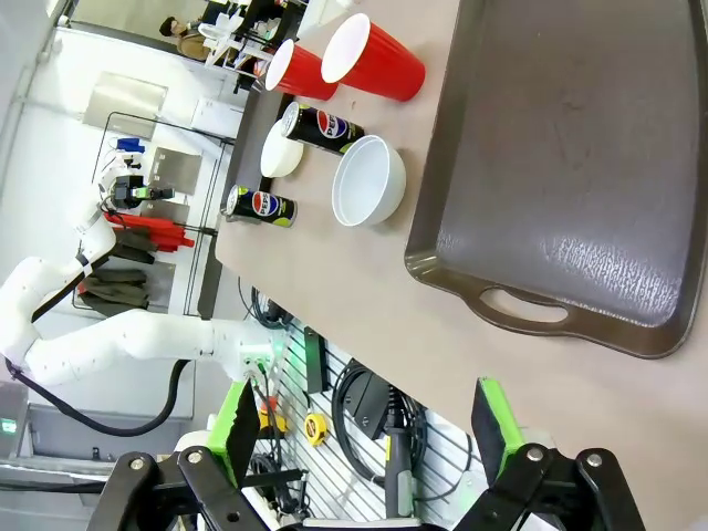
How far would I have to move to get from the point at <209, 272> to the point at <405, 200> in a straight line? Give it in m. Use a full sentence.
=> The direct distance between the point at <209, 272> and the point at <405, 200> works out to 3.99 m.
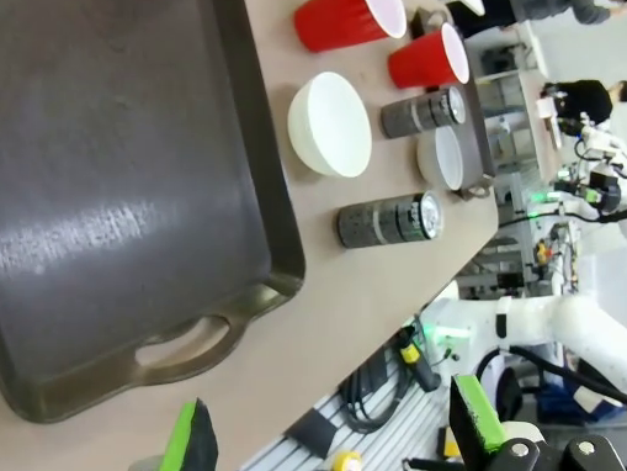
How far would I have to move to get from the point at <15, 33> to the point at <393, 120> in a straight line? Give it in m. Use a full sentence.
=> The direct distance between the point at <15, 33> and the point at <393, 120> works out to 0.50 m.
